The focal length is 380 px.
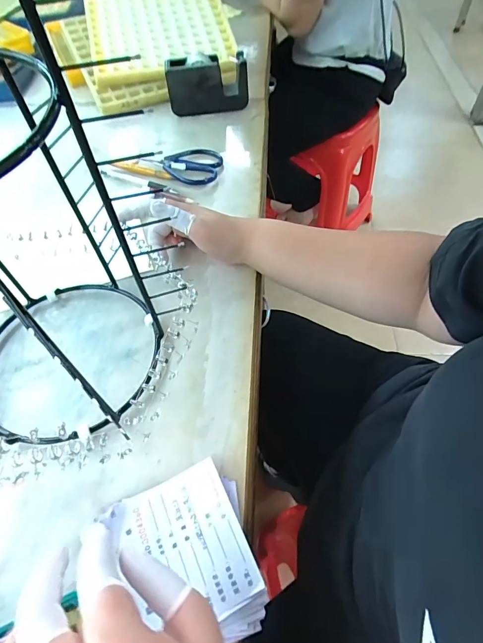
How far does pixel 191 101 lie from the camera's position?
61.6 cm

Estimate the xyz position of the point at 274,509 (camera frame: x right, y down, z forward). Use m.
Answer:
(0.080, 0.451, 0.920)

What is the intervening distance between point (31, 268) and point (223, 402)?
0.265 meters

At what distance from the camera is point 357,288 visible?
382mm

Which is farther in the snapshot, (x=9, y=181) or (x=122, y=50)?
(x=122, y=50)

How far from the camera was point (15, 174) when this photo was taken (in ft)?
1.227

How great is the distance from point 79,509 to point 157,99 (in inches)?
24.81

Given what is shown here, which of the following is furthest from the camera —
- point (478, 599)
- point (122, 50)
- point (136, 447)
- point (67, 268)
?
point (122, 50)

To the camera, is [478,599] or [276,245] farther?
[276,245]

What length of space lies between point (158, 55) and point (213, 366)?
608 millimetres

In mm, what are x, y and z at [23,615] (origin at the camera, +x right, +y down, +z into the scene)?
(-101, 137, 178)

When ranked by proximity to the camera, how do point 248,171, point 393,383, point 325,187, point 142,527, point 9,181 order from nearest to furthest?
point 142,527, point 9,181, point 393,383, point 248,171, point 325,187

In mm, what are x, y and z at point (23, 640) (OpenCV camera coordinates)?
(-97, 142, 170)

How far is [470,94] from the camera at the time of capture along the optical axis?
83.18 inches

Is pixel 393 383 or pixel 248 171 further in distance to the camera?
pixel 248 171

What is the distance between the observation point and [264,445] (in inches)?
34.66

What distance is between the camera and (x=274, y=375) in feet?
2.509

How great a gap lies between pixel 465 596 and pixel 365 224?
1.522 m

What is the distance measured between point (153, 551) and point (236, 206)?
0.394 metres

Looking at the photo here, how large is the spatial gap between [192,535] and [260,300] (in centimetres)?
23.6

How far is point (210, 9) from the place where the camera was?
71.3 centimetres

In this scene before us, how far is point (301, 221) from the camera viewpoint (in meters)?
1.407

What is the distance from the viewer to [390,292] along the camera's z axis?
0.372 meters
